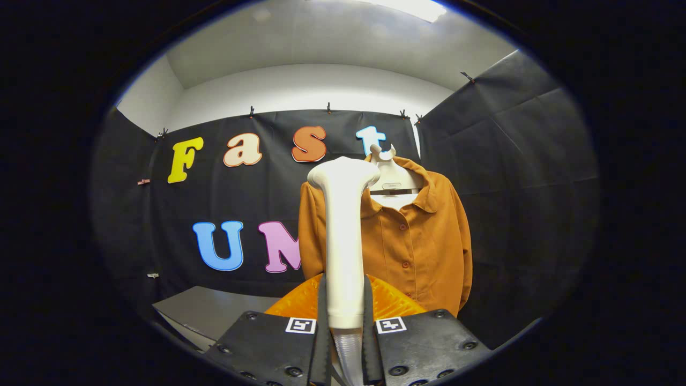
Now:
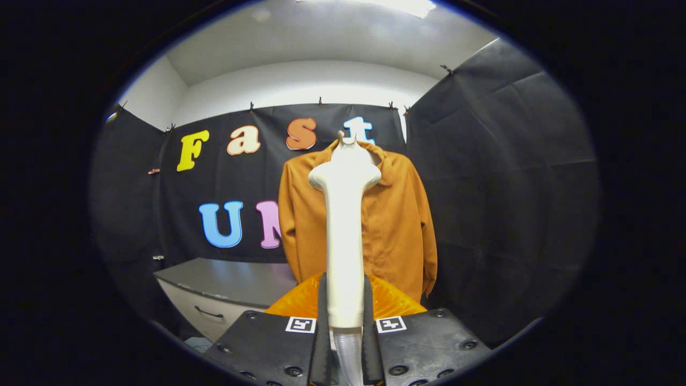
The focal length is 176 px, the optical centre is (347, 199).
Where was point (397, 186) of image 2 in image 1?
[442, 212]
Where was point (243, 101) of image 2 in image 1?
[242, 105]
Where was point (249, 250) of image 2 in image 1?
[252, 275]
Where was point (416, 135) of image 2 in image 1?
[431, 147]
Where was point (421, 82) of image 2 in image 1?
[429, 90]
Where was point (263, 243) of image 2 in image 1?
[269, 267]
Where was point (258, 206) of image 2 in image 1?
[261, 227]
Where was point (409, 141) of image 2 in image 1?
[423, 153]
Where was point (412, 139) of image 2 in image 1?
[427, 151]
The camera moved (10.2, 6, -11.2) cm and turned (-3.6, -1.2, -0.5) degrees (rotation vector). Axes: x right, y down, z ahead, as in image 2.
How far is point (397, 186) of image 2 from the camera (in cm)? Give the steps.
In image 1: (442, 212)
Lens distortion: too large to triangulate
Estimated depth ≈ 51.2 cm
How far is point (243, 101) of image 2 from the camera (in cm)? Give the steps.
In image 1: (242, 105)
Lens distortion: too large to triangulate
Estimated depth ≈ 97.8 cm
